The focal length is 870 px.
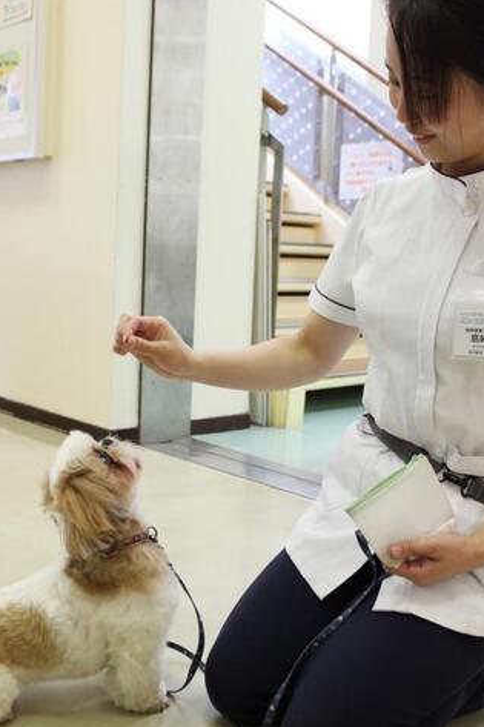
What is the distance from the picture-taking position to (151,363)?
1.52m

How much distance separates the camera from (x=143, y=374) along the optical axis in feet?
11.1

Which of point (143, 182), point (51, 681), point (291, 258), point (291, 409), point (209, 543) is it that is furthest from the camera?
point (291, 258)

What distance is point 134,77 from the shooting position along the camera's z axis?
324 cm

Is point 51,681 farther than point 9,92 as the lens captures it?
No

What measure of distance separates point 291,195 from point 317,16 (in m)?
2.45

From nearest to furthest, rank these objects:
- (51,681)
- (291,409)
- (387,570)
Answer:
(387,570) → (51,681) → (291,409)

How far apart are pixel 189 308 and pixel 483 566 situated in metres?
2.36

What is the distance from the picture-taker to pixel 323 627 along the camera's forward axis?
1.42 metres

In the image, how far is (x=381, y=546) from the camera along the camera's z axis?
1.19 metres

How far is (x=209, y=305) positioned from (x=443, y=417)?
2.36 metres

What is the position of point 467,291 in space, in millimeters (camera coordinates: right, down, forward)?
(323, -103, 1268)

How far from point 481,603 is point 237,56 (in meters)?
2.86

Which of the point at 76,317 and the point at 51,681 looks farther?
the point at 76,317

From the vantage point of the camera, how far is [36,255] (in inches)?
145

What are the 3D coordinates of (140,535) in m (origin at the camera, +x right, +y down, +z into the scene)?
(-0.16, 0.28, 1.40)

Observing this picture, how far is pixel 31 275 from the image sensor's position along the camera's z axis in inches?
146

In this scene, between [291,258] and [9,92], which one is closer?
[9,92]

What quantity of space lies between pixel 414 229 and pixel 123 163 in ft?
6.69

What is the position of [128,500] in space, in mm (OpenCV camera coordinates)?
(-178, 214, 1357)

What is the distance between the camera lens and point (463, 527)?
4.12ft

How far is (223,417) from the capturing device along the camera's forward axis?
12.3ft

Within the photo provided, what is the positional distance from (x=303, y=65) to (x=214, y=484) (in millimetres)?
3993
